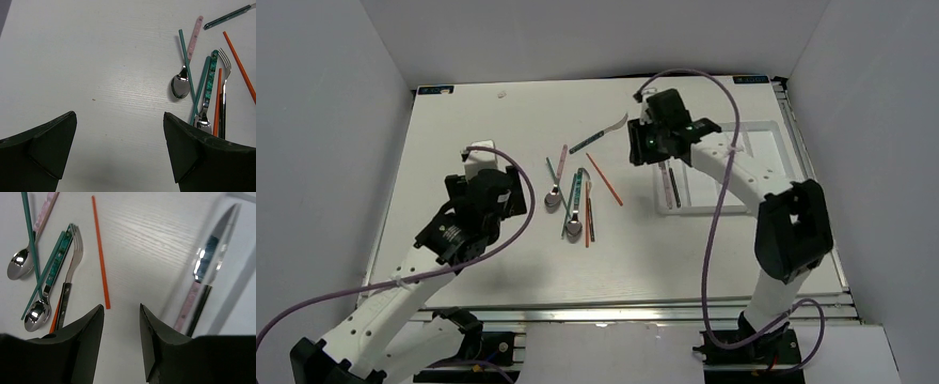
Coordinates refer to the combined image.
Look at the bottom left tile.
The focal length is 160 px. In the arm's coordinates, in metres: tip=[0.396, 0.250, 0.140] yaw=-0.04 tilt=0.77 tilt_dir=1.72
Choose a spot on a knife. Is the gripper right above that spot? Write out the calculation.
Knife: at (214, 240)
Where the gripper would land: (136, 291)
Offset right in the image ≈ 0.115 m
Offset up in the image ≈ 0.082 m
Image right, in the arm's axes = (cos(yaw), sin(yaw)) = (cos(-0.04), sin(-0.04)) = (0.999, -0.040)
Image up, in the arm's axes = (-sin(yaw), cos(yaw)) = (0.040, 0.999)
Move = offset right · image right + offset up · image up = 0.115 · (0.999, -0.040) + 0.082 · (0.040, 0.999) = (0.118, 0.077) m
Goal = tip + move = (0.396, 0.250) + (0.118, 0.077) = (0.514, 0.327) m
Distance to move = √(0.118² + 0.077²) = 0.141 m
Lined up (within 0.02 m)? 0.141 ≥ 0.02, so no
